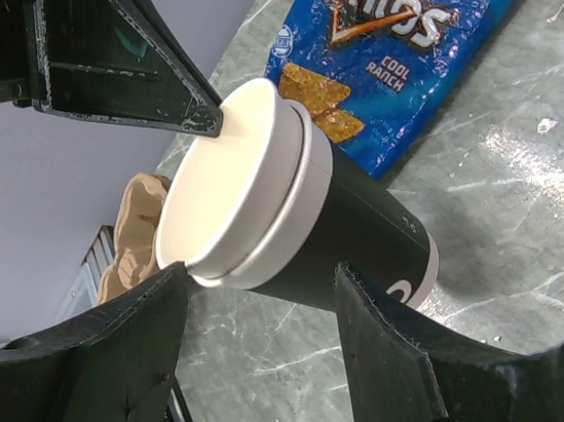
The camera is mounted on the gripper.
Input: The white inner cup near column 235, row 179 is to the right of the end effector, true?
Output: no
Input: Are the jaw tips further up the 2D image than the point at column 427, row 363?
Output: yes
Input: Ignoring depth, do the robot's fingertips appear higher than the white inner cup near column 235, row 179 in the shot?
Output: no
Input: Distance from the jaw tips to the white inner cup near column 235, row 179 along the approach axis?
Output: 5.8 cm
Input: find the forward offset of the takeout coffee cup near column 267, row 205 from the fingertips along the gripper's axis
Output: 1.2 cm
